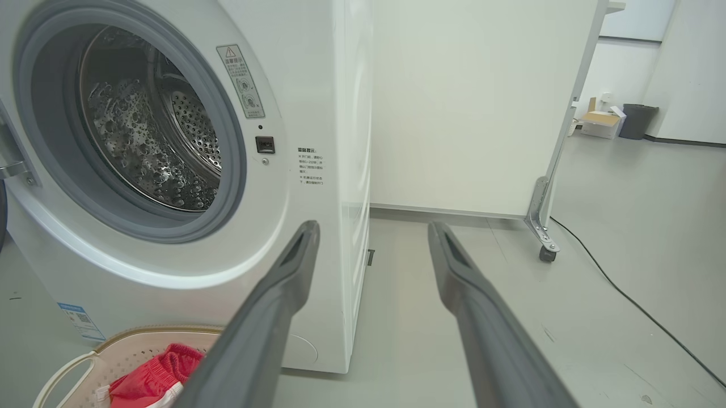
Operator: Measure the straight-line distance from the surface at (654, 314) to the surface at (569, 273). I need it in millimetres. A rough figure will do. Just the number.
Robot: 190
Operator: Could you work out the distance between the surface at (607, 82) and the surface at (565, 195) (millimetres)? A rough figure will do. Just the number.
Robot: 1831
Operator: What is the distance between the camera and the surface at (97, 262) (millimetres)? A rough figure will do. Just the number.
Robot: 400
